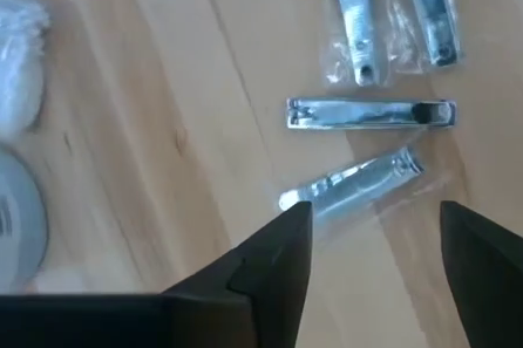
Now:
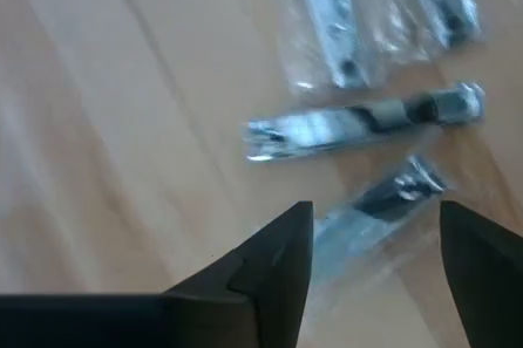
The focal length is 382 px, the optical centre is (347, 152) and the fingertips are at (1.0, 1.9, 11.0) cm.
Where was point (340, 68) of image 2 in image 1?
[361, 71]
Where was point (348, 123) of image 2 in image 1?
[363, 114]
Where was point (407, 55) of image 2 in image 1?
[408, 68]
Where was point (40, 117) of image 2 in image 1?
[129, 73]
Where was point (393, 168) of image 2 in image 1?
[389, 149]
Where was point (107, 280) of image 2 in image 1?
[167, 203]
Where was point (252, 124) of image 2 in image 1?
[294, 102]
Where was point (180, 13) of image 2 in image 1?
[247, 11]
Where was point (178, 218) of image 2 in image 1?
[227, 162]
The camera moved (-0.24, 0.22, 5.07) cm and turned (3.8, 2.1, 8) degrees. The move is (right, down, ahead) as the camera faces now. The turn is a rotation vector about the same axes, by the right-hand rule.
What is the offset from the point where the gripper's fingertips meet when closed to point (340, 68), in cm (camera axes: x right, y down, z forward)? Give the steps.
In image 1: (361, 71)
Lens distortion: small
Corrected for the turn = (361, 71) rotated by (-3.8, -2.1, -8) degrees = (337, 97)
Shift in y = 97 − 68 = 29 px
Pixels from centre = 97 − 152 = -55 px
Depth = (focal length × move down − pixels from centre × move ahead) / shift = (382 × 0.22 − (-55) × 5.07) / 29 = (84.04 − (-278.85)) / 29 = 362.89 / 29 = 12.5 cm
Right of the camera = (x − centre x) × depth / focal length = (340 − 347) × 12.5 / 382 = -0.2 cm
Down from the camera = (y − centre y) × depth / focal length = (68 − 152) × 12.5 / 382 = -2.7 cm
From the fingertips = (right, down, depth) − fingertips = (-0.2, -2.7, 12.5) − (1.0, 1.9, 11.0) = (-1.2, -4.6, 1.5) cm
If I closed now, would that point be between the fingertips? no
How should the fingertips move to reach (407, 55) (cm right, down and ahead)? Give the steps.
In image 1: (408, 68)
Lens distortion: small
Corrected for the turn = (408, 68) rotated by (-3.8, -2.1, -8) degrees = (383, 88)
Shift in y = 88 − 55 = 33 px
Pixels from centre = 88 − 152 = -64 px
Depth = (focal length × move down − pixels from centre × move ahead) / shift = (382 × 0.22 − (-64) × 5.07) / 33 = (84.04 − (-324.48)) / 33 = 408.52 / 33 = 12.4 cm
Right of the camera = (x − centre x) × depth / focal length = (407 − 347) × 12.4 / 382 = 1.9 cm
Down from the camera = (y − centre y) × depth / focal length = (55 − 152) × 12.4 / 382 = -3.1 cm
From the fingertips = (right, down, depth) − fingertips = (1.9, -3.1, 12.4) − (1.0, 1.9, 11.0) = (0.9, -5.0, 1.4) cm
If I closed now, would that point be between the fingertips? no
